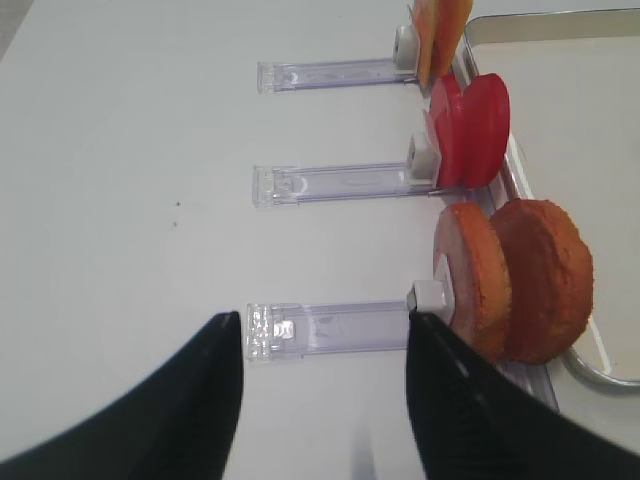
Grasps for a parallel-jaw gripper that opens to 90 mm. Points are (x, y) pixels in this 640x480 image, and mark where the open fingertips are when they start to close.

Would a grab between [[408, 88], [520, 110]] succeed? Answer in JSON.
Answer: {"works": true}

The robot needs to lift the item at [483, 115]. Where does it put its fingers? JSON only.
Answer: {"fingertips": [[421, 116], [521, 135]]}

